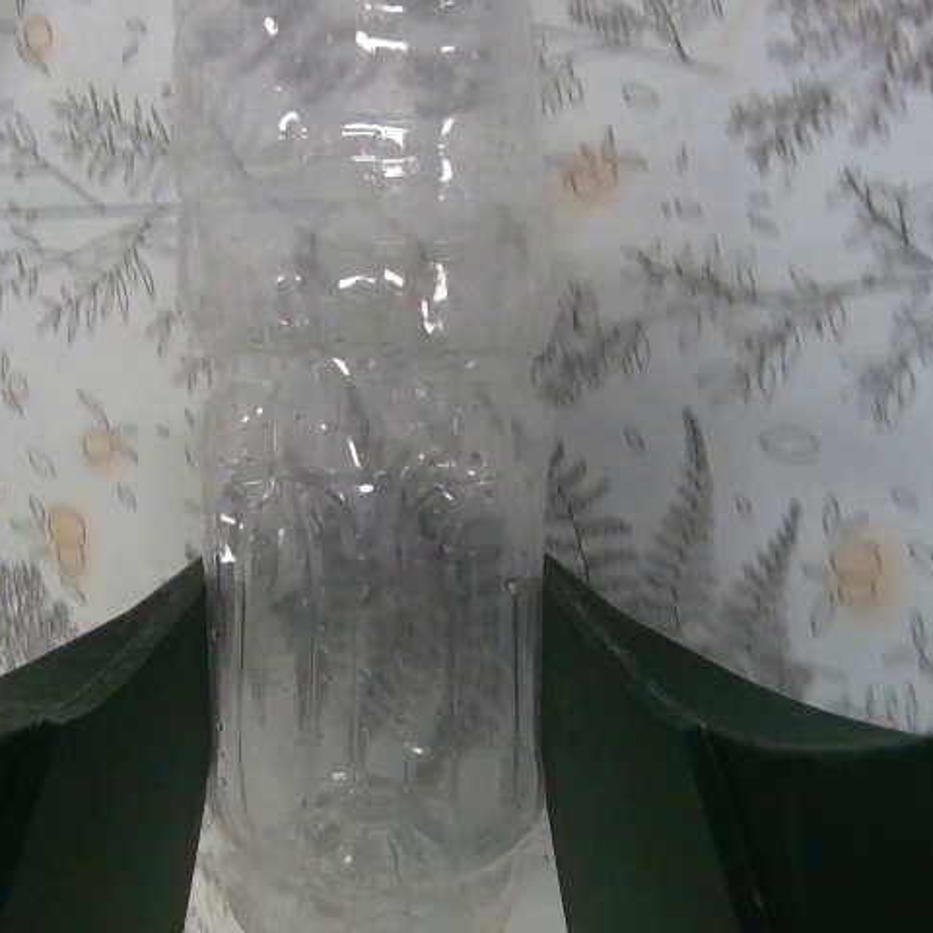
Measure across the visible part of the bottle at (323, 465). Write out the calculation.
Physical span: about 7.6 cm
Edge pixels: (203, 469), (546, 458)
Span in the image = sqrt((546 - 203)^2 + (469 - 458)^2) = 343 px
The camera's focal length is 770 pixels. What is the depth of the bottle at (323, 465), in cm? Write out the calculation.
Distance from the camera = focal length * physical span / span in the image = 770 * 7.6 / 343 = 17.1 cm
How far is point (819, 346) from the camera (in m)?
0.147
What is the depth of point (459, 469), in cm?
15.8
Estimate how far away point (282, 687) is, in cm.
16.4
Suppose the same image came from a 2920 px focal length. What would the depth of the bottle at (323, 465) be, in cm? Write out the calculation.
Distance from the camera = focal length * physical span / span in the image = 2920 * 7.6 / 343 = 64.7 cm
